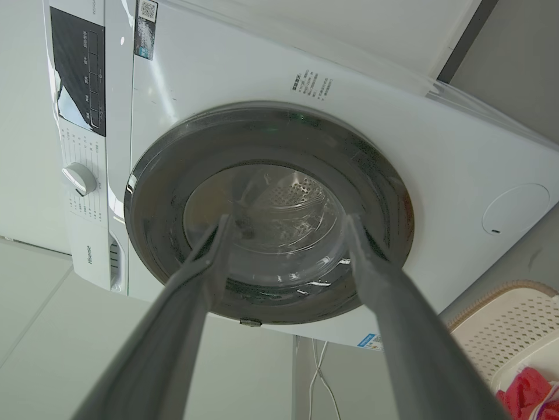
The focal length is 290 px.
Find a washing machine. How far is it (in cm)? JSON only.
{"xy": [219, 123], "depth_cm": 36.6}
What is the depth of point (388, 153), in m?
0.43
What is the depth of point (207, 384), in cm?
123.1
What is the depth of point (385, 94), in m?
0.38
